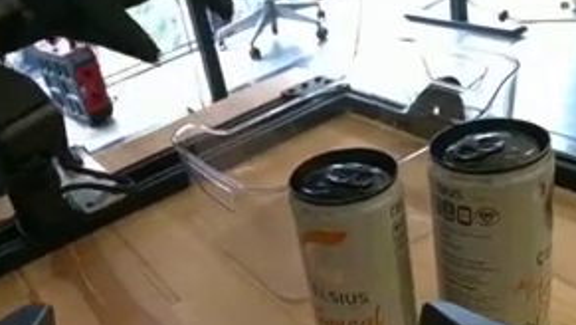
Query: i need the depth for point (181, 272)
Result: Its depth is about 55.4 cm.
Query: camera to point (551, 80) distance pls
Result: Roughly 271.5 cm from the viewpoint.
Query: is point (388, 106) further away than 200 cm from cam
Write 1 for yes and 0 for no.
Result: 0
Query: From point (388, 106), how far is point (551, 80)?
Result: The distance is about 219.3 cm.
